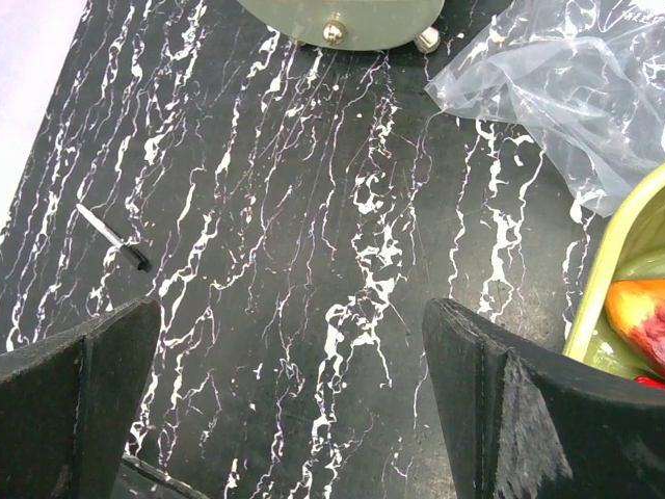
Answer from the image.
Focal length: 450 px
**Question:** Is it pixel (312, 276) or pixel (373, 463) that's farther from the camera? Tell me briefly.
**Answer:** pixel (312, 276)

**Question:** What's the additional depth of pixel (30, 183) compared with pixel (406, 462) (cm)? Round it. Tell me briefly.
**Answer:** Close to 29 cm.

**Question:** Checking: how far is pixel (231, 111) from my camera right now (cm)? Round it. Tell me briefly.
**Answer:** Pixel (231, 111) sits about 54 cm away.

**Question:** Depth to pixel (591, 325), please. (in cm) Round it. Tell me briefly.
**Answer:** Roughly 21 cm.

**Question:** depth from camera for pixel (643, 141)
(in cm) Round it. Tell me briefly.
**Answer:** The camera is 37 cm from pixel (643, 141).

